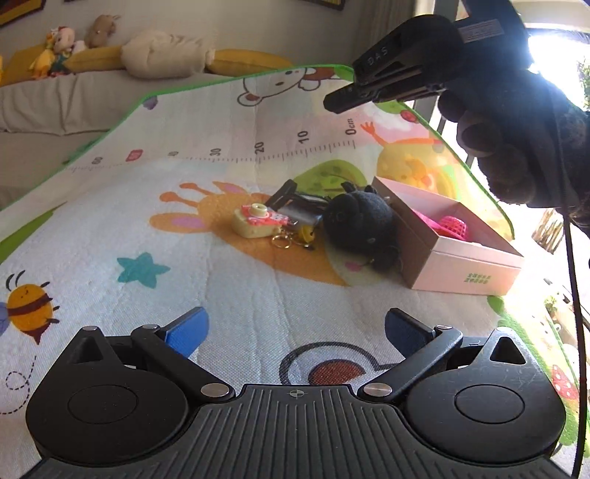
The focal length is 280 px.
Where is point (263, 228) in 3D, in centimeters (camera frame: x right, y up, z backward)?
(-3.5, 1.6, -29.8)

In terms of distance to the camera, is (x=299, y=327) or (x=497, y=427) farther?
(x=299, y=327)

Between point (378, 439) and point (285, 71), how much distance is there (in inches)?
30.54

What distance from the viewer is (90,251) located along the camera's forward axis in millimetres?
194

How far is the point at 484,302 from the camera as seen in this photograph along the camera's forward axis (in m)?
0.30

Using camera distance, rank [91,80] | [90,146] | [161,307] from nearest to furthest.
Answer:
[161,307] < [90,146] < [91,80]

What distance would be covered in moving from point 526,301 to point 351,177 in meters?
0.41

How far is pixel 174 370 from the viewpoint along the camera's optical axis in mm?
67

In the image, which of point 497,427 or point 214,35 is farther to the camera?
point 214,35

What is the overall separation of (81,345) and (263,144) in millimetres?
577

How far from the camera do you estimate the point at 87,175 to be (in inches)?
18.07

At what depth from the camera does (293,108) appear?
1.940ft

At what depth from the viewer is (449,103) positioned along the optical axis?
13.5 cm

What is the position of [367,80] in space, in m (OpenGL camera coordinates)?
(0.049, 0.110, -0.159)

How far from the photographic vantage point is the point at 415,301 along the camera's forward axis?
0.27 metres

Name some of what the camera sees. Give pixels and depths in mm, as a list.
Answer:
- yellow charm (308, 233): 317 mm
- pink cardboard box (476, 267): 280 mm
- colourful play mat (207, 147): 590 mm
- black plush toy (360, 227): 297 mm

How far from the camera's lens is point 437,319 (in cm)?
24.8

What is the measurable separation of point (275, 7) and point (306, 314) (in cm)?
143.3
